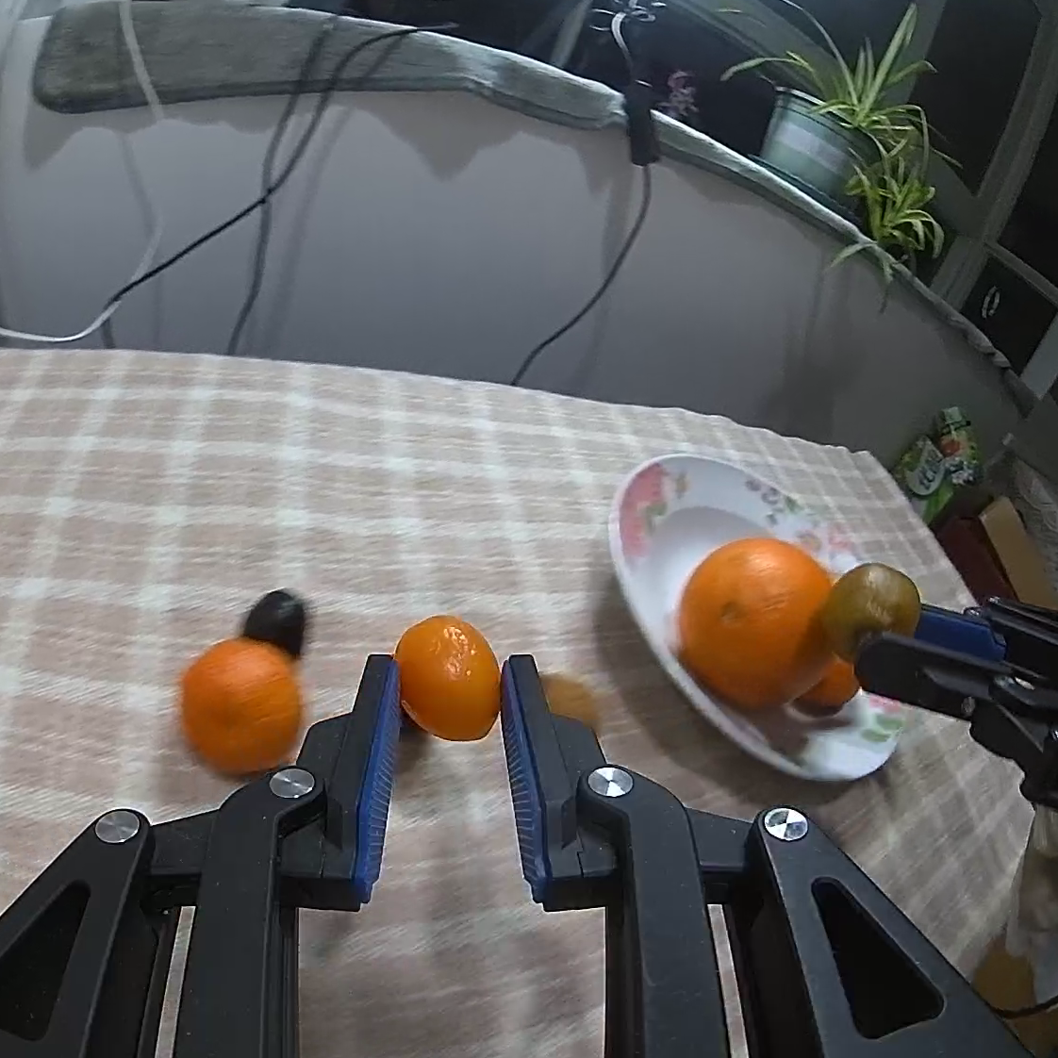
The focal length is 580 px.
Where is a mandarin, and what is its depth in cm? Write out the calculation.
Position in the image: (449, 677)
Edges: (439, 614), (459, 741)
Apparent size = sqrt((459 - 439)^2 + (741 - 614)^2) = 129 px
True size: about 2.8 cm
Distance from the camera = focal length * true size / apparent size = 580 * 2.8 / 129 = 12.6 cm
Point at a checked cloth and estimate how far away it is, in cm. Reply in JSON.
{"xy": [84, 511], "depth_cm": 19.2}
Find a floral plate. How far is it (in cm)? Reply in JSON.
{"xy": [661, 501], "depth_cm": 26.2}
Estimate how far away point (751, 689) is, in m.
0.178
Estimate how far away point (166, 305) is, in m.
0.404
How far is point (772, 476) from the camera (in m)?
0.373
